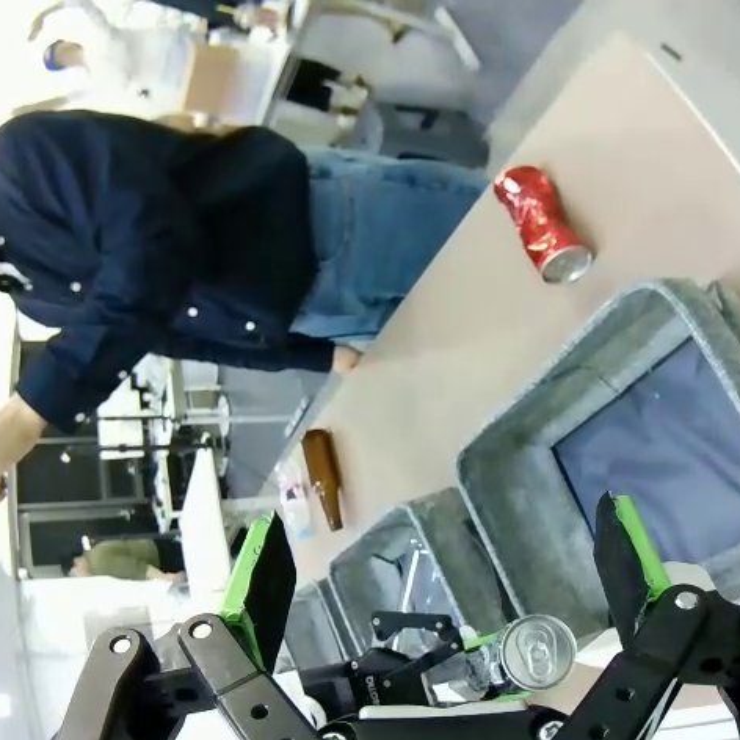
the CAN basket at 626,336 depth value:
42.4 cm.
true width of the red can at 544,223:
5.1 cm.
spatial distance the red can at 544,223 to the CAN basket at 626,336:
15.3 cm.
